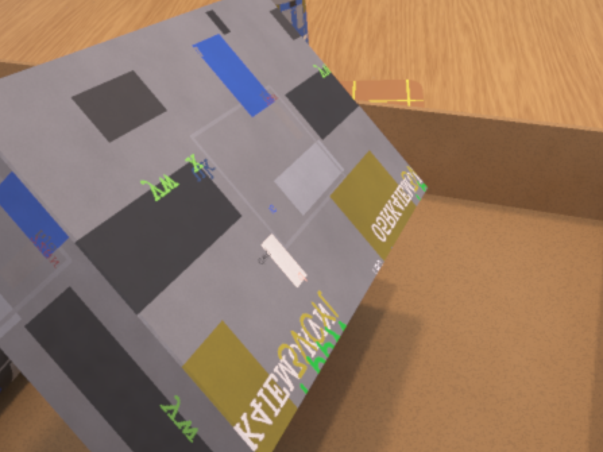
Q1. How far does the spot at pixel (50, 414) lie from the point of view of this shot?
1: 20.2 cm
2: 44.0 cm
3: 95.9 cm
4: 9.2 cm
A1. 2: 44.0 cm

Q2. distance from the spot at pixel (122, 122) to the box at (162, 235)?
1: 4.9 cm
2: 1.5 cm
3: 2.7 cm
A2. 1: 4.9 cm

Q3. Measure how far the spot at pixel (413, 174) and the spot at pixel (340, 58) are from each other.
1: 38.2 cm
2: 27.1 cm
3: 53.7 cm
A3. 1: 38.2 cm

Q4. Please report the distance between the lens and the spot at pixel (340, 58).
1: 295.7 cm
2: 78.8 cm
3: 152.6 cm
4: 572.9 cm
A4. 2: 78.8 cm

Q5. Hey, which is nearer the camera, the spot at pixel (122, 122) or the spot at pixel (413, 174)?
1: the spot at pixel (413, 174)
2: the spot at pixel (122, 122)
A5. 2: the spot at pixel (122, 122)

